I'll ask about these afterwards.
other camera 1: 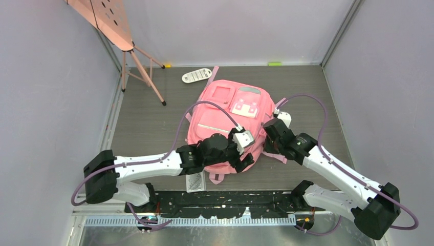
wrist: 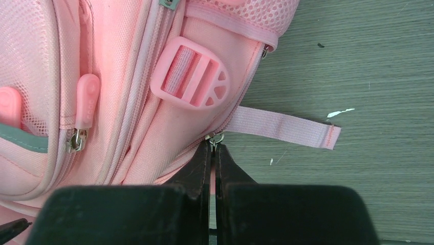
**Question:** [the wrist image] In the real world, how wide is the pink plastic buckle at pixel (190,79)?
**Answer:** About 0.041 m

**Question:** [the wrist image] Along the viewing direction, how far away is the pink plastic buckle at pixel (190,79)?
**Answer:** About 0.116 m

